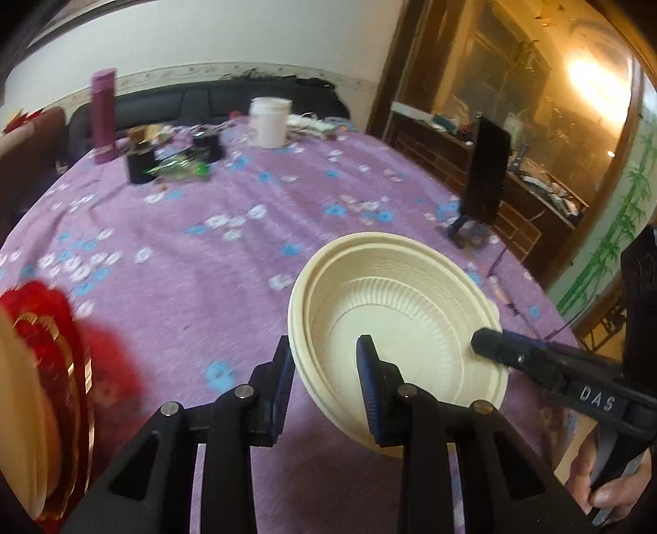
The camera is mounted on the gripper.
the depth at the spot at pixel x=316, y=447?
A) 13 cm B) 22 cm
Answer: A)
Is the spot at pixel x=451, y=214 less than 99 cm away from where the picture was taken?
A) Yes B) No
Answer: A)
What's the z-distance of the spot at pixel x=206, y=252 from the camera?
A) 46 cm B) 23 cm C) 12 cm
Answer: B)
